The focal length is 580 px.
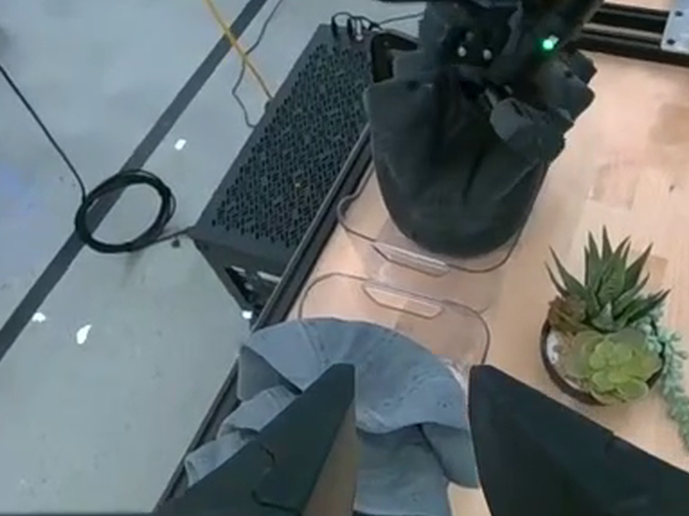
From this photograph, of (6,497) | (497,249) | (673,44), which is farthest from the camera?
(6,497)

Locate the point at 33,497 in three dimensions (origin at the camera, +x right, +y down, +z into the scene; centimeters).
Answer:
(-79.7, 61.3, 146.6)

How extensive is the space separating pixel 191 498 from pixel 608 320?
477 mm

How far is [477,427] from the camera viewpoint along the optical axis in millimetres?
98

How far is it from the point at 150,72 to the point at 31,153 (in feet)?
1.814

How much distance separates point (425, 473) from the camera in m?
0.373

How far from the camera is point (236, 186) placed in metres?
1.124

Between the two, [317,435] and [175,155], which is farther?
[175,155]

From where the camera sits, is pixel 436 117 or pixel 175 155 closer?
pixel 436 117

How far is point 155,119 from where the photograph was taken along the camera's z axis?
219.7cm

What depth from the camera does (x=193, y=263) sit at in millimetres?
1774

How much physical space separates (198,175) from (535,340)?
162.2cm

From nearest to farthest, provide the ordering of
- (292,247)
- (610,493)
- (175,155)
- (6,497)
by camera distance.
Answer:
(610,493) < (292,247) < (6,497) < (175,155)

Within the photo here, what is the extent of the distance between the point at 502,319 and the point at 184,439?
44.50 inches

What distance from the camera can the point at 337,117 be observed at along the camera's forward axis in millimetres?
1172

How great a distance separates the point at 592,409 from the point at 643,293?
0.450 feet

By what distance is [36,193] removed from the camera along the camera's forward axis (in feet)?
6.790

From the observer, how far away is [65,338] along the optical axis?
1709 mm

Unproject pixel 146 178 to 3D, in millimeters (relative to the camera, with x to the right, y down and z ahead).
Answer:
(-584, -233, 1737)

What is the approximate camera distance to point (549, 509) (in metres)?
0.070

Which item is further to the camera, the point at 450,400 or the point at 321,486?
the point at 450,400

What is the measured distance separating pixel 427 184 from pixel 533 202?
122 millimetres

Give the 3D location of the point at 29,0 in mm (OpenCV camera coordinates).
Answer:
(-1484, -1212, 2793)
